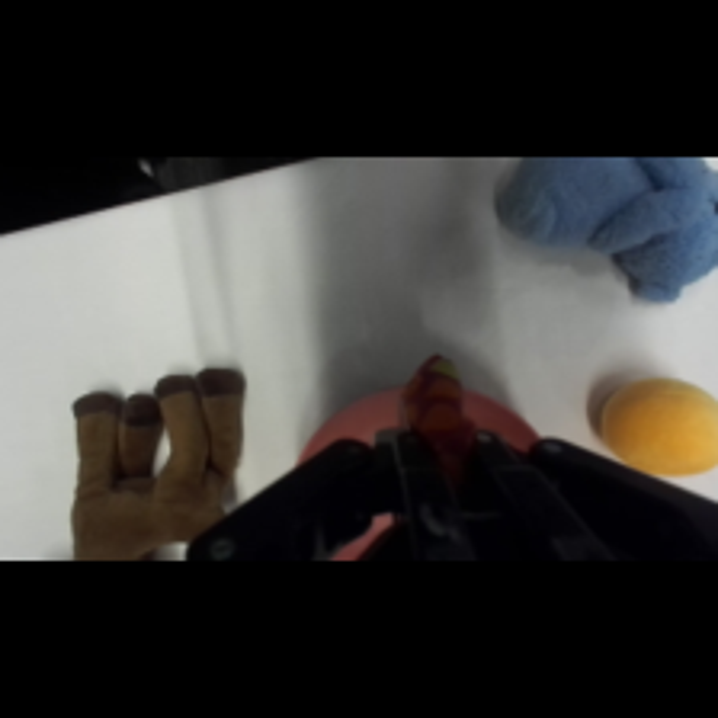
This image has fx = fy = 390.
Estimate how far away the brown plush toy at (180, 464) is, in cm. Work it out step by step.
Actual span ≈ 10.5 cm
Opposite edges: (81, 464), (235, 464)
Apparent span = 235 - 81 = 154 px
Distance = focal length * actual span / apparent span = 390 * 10.5 / 154 = 26.6 cm
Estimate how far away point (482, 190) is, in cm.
28.1
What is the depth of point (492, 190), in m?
0.281
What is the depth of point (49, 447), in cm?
31.5
